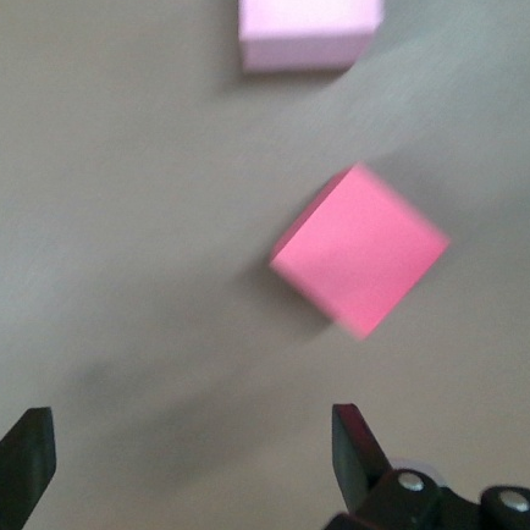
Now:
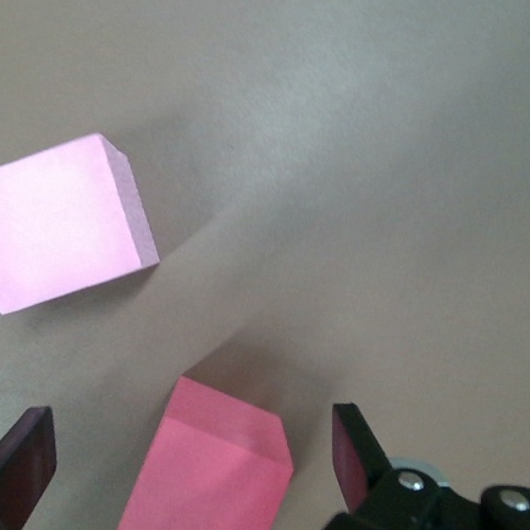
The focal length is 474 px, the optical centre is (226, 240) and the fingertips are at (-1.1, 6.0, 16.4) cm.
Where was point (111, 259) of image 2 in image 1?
[352, 15]
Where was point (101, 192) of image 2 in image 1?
out of view
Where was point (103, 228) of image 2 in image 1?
out of view
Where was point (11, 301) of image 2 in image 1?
[259, 19]
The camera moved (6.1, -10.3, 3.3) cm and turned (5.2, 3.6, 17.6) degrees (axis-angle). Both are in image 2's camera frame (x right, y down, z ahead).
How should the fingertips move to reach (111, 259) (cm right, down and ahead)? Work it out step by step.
Same point in image 1: (352, 15)
Lens distortion: small
Corrected for the turn = (352, 15) rotated by (-5.2, -3.6, -17.6) degrees = (253, 46)
Parallax in y = 46 − 259 = -213 px
Pixels from centre = 46 − 240 = -194 px
Depth = (focal length × move down − pixels from centre × move ahead) / parallax = (474 × (-10.3) − (-194) × 3.3) / (-213) = (-4882.2 − (-640.2)) / (-213) = -4242 / (-213) = 19.9 cm
Right of the camera = (x − centre x) × depth / focal length = (111 − 226) × 19.9 / 474 = -4.8 cm
Down from the camera = (y − centre y) × depth / focal length = (259 − 240) × 19.9 / 474 = 0.8 cm
From the fingertips = (right, down, depth) − fingertips = (-4.8, 0.8, 19.9) − (-1.1, 6.0, 16.4) = (-3.7, -5.2, 3.5) cm
If I closed now, would that point be between the fingertips? no
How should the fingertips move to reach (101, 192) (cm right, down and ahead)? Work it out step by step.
Same point in image 1: out of view, so can't triangulate
Depth by eye ≈ 19.5 cm
Right of the camera = (x − centre x) × depth / focal length = (101 − 226) × 19.5 / 474 = -5.1 cm
Down from the camera = (y − centre y) × depth / focal length = (192 − 240) × 19.5 / 474 = -2.0 cm
From the fingertips = (right, down, depth) − fingertips = (-5.1, -2.0, 19.5) − (-1.1, 6.0, 16.4) = (-4.0, -8.0, 3.1) cm
If I closed now, would that point be between the fingertips? no
